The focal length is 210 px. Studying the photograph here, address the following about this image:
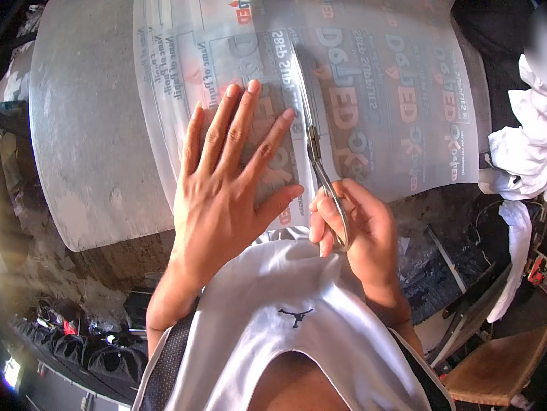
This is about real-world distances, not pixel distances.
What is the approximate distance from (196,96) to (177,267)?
0.612ft

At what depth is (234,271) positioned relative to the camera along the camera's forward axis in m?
0.357

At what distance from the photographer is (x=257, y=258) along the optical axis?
1.265 feet

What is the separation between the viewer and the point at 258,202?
0.236 metres

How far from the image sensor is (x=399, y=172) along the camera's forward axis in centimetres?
24.7

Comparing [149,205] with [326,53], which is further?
[149,205]

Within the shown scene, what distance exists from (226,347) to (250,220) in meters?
0.184

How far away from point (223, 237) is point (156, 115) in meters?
0.150

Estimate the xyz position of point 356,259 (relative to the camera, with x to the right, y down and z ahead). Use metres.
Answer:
(0.083, 0.054, 0.196)

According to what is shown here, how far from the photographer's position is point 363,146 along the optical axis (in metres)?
0.228

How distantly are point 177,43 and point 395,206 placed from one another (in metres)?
1.286

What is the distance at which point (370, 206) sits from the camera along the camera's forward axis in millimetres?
198

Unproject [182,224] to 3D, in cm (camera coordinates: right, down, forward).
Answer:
(-9.7, 2.1, 21.0)

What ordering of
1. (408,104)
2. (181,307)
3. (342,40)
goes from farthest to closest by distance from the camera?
(181,307) > (408,104) > (342,40)

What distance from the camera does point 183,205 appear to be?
0.674 ft

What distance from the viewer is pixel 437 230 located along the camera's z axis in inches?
50.14

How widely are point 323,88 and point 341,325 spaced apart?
318 millimetres

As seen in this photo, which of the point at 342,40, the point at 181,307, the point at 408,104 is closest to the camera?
the point at 342,40

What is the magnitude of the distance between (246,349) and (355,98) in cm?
33.2

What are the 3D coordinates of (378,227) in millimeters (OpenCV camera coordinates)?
(105, 23, 193)

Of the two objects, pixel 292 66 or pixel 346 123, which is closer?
pixel 292 66

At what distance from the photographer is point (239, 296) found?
0.329 m
